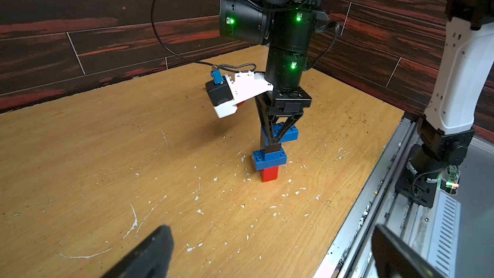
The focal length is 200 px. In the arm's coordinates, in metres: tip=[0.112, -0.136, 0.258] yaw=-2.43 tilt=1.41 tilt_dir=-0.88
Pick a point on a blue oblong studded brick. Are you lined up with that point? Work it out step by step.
Blue oblong studded brick: at (268, 159)
Where the gripper would land if it went straight down: below the picture
Gap right in the picture ≈ 0.026 m
Gap up in the picture ≈ 0.218 m
Picture right, in the arm's axes = (cos(yaw), sin(yaw)) = (cos(-2.43), sin(-2.43)) = (-0.757, -0.653)
Picture up, in the arm's axes = (-sin(yaw), cos(yaw)) = (0.653, -0.757)
Move = gap right × picture right + gap up × picture up = 0.026 × (-0.757, -0.653) + 0.218 × (0.653, -0.757) = (0.123, -0.182) m
New position = tip + move = (0.112, -0.136) + (0.123, -0.182) = (0.235, -0.318) m
Distance to move = √(0.123² + (-0.182)²) = 0.220 m
Lined up (within 0.02 m)? 0.220 ≥ 0.02, so no
